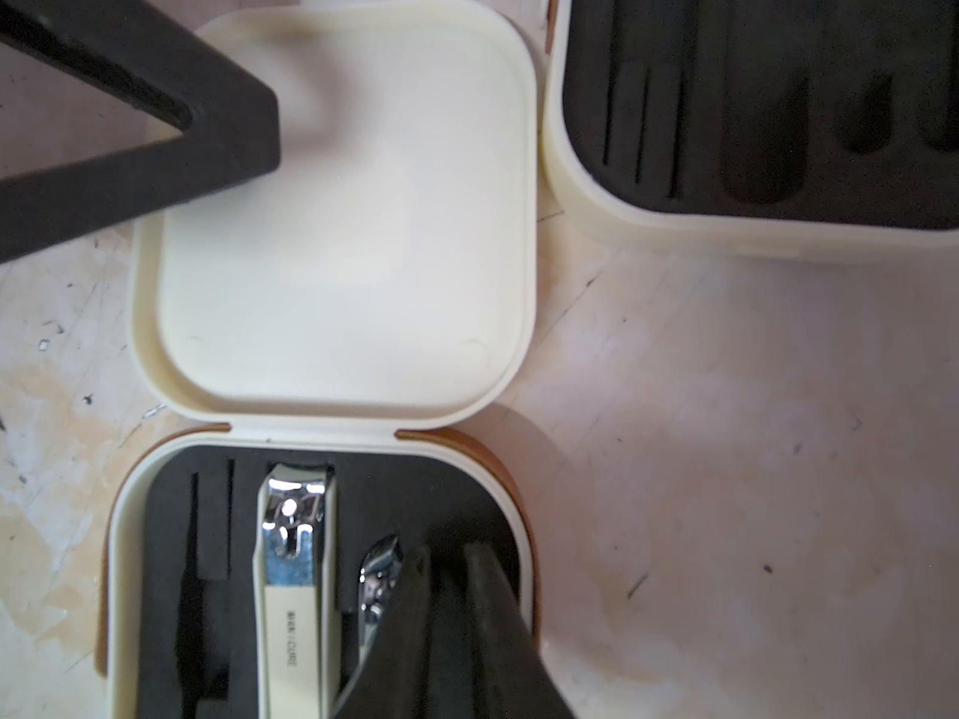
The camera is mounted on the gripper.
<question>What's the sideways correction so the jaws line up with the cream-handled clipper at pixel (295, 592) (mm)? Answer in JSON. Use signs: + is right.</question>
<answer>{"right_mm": -36}</answer>
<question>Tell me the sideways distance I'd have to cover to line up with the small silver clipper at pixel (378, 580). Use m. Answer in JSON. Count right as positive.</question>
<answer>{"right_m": -0.016}</answer>
